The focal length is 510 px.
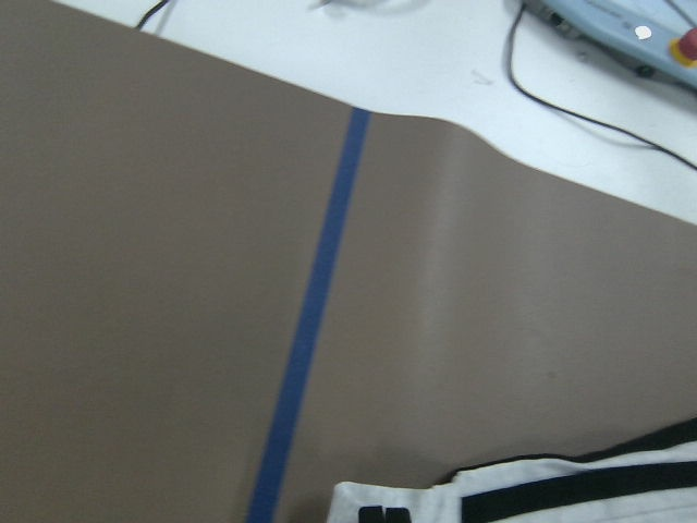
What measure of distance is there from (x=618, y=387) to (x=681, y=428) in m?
0.039

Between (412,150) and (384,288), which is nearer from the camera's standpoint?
(384,288)

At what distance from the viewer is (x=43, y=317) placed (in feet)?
0.624

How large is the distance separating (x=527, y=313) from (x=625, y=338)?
58mm

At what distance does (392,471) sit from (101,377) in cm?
11.8

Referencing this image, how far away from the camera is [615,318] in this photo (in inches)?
10.47

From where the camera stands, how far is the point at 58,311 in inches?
7.58

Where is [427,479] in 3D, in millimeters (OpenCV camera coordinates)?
(32, 88, 208)

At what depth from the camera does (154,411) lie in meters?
0.189

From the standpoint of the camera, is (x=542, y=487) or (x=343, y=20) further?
(x=343, y=20)

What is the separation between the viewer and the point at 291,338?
0.214m

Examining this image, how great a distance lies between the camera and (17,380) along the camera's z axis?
18.0 centimetres

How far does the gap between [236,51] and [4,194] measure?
24.4cm

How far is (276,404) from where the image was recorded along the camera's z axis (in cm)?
20.2

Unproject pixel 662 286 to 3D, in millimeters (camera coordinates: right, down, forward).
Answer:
(176, 12, 284)

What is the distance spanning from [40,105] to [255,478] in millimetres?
184

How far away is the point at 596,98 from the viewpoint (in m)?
0.497

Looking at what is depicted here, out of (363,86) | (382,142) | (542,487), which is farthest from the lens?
(363,86)

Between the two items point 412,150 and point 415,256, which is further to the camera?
point 412,150

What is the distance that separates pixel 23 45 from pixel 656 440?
352 mm

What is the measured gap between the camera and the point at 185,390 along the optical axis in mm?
195

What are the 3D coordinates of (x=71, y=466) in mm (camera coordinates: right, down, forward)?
(-96, 70, 175)

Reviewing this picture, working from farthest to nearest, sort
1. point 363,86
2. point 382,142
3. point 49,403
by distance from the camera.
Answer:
point 363,86
point 382,142
point 49,403
